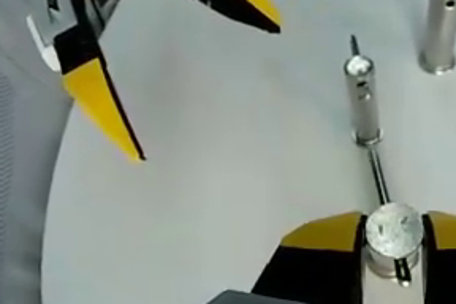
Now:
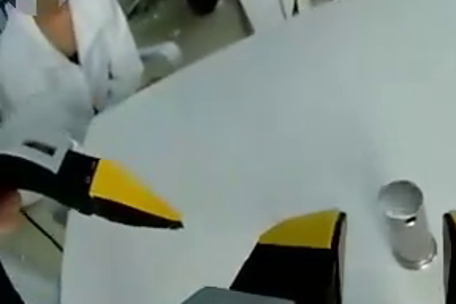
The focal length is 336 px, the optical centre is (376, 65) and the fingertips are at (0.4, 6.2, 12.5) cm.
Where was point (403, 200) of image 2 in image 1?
out of view
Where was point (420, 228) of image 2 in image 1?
[452, 26]
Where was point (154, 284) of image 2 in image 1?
[197, 74]
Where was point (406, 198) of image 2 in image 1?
out of view
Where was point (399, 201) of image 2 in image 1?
out of view
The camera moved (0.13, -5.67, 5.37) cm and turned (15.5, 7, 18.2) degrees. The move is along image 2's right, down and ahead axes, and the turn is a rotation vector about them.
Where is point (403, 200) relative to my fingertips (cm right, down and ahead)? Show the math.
Same point in image 1: out of view, so can't triangulate
Depth by eye ~ 13.4 cm
Right of the camera ~ 1.1 cm
Down from the camera ~ 5.7 cm
Offset = (right, down, depth) - fingertips = (1.1, 5.7, 13.4) - (0.4, 6.2, 12.5) = (0.7, -0.5, 0.9) cm
Between the fingers? maybe
